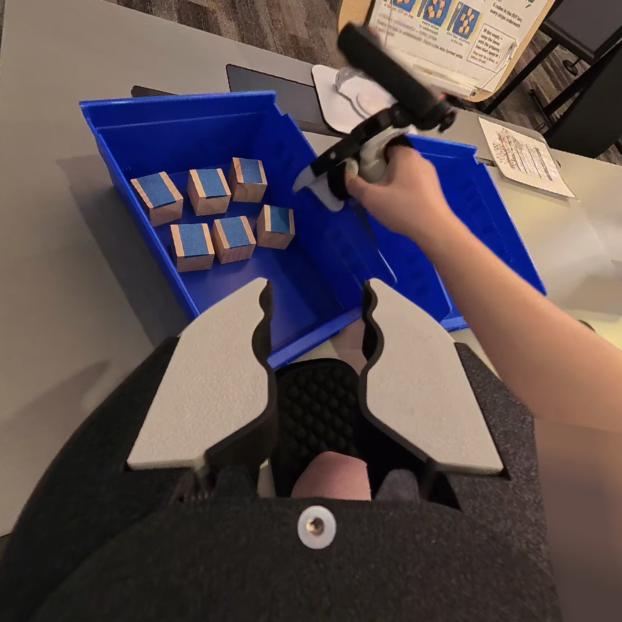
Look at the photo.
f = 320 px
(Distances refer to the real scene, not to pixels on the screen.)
**Question:** Measure how far point x=476, y=45 and point x=135, y=156 are from each other.
**Answer:** ~52.9 centimetres

**Question:** I'd like the distance from the camera to point x=228, y=407.
**Answer:** ~7.4 centimetres

**Question:** Which of these is closer to the viewer: point x=48, y=336 or point x=533, y=256?
**Answer:** point x=48, y=336

**Question:** What distance is point x=135, y=156 from the camera at?
**Answer:** ~36.1 centimetres

